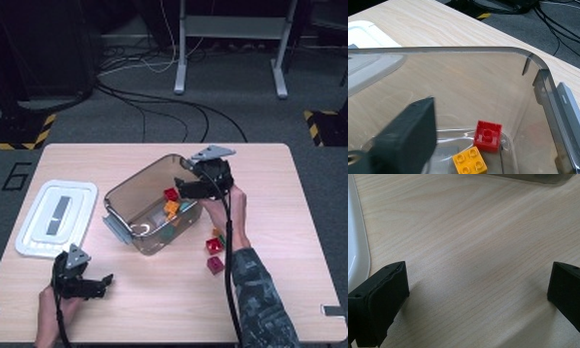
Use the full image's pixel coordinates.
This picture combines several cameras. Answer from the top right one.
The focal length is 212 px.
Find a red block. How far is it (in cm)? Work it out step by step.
Position in the image: (488, 136)
Endpoints: (485, 151), (490, 122)
Apparent span = sqrt((490 - 485)^2 + (151 - 122)^2) = 29 px
Physical span ≈ 3.6 cm
Depth = focal length * physical span / apparent span = 212 * 3.6 / 29 = 26.3 cm
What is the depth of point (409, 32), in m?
0.43
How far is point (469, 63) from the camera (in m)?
0.22
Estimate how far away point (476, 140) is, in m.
0.26
